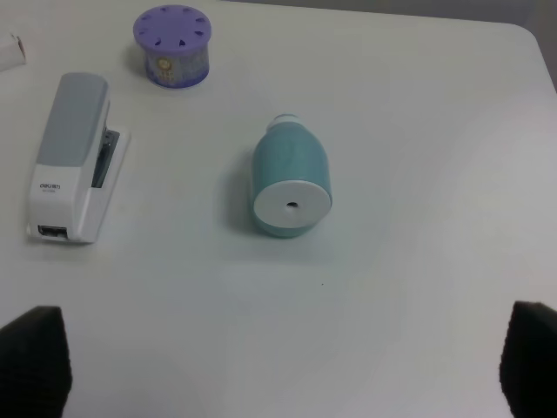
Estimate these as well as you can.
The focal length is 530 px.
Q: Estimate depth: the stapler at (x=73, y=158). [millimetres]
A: 410 mm
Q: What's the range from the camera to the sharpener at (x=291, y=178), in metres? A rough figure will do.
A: 0.38 m
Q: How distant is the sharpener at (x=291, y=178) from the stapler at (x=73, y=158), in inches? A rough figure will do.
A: 7 in
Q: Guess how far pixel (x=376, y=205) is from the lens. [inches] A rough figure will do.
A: 19 in
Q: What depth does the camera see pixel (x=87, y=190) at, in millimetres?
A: 418 mm
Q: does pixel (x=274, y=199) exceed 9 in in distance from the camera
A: Yes
